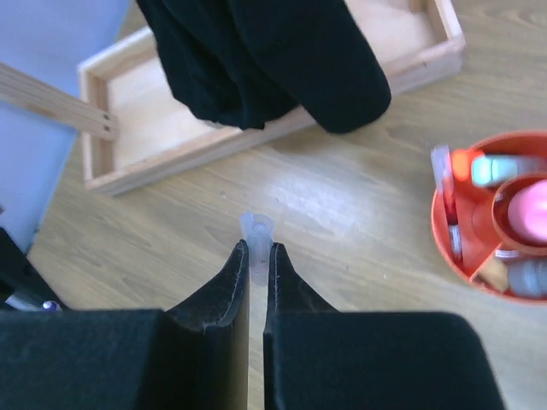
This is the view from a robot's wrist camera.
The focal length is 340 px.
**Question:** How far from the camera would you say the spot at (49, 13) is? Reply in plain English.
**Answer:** That's 56.9 centimeters.

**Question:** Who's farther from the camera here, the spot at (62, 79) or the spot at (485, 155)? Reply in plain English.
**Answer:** Farther: the spot at (62, 79)

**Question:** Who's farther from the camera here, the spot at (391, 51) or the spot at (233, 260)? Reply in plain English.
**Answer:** Looks like the spot at (391, 51).

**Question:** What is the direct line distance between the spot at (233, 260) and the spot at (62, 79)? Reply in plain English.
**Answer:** About 68.9 centimeters.

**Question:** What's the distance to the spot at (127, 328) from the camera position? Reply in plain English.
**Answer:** The camera is 3.3 centimeters from the spot at (127, 328).

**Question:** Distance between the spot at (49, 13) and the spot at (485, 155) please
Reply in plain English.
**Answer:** roughly 69.7 centimeters

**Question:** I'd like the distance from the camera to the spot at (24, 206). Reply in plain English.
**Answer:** 65.8 centimeters or so.

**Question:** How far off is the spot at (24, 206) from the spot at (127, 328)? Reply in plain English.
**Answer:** ~79.0 centimeters

